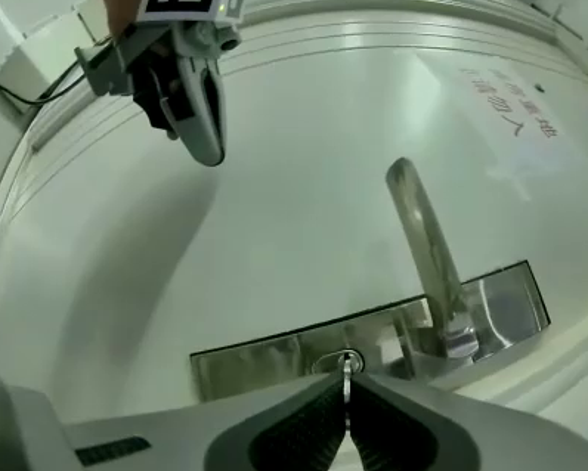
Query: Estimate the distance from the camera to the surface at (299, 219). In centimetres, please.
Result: approx. 21.9 centimetres
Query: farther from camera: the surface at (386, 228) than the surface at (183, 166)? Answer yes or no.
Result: no
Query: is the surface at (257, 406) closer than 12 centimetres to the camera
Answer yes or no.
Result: yes
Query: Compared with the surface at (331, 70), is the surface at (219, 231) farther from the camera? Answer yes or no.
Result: no
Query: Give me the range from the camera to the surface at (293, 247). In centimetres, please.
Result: approx. 20.8 centimetres
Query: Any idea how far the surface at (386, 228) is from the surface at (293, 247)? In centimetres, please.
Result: approx. 8.8 centimetres
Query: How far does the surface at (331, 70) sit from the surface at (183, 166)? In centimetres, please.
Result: approx. 25.9 centimetres
